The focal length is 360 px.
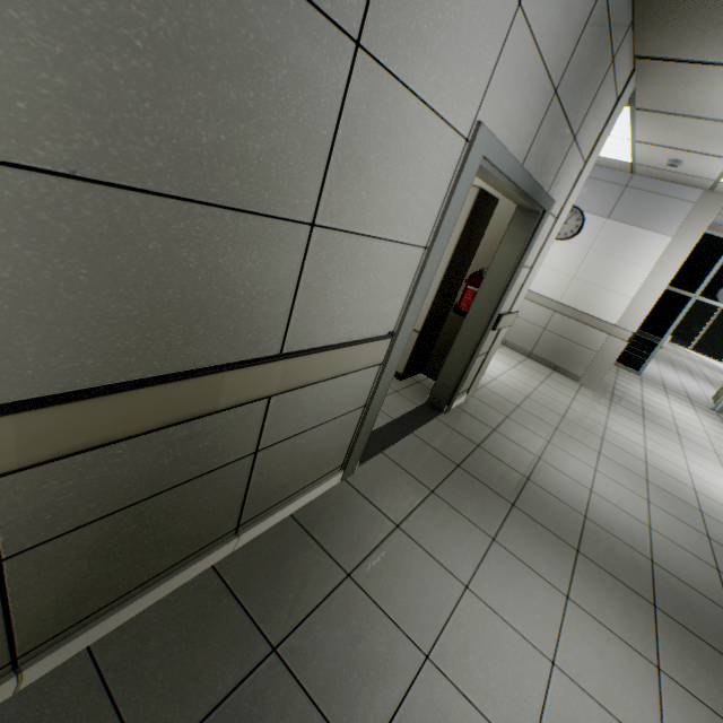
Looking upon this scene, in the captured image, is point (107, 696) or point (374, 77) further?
point (107, 696)

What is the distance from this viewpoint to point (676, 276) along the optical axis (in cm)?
797

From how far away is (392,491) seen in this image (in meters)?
2.56

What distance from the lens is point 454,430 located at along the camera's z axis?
11.8 feet

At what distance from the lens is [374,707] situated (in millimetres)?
1448

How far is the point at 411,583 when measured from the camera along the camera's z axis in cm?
198

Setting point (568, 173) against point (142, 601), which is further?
point (568, 173)

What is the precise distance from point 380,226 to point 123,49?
37.6 inches

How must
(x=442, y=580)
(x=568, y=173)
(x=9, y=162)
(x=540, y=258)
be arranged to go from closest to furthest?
(x=9, y=162) → (x=442, y=580) → (x=568, y=173) → (x=540, y=258)

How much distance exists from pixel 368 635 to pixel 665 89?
4.58 meters

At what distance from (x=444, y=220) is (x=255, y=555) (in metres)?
1.93

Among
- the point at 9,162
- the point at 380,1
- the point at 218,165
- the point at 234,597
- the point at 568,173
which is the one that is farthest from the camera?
the point at 568,173

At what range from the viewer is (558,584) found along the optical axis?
7.54 ft

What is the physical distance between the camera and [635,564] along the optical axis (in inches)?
106

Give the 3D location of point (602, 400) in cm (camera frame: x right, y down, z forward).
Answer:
(402, 65, 603)

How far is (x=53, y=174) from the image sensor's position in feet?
2.16

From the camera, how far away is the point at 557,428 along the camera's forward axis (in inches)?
174

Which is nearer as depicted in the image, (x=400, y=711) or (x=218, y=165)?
(x=218, y=165)

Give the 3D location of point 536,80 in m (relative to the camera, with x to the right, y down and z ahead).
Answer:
(0.89, -1.43, 1.84)

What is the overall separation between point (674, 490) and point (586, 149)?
12.0 ft

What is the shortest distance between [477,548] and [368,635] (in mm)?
983

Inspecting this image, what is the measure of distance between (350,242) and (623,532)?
10.9 ft

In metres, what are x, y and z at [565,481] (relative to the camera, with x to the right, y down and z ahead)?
(1.92, 1.13, 3.41)
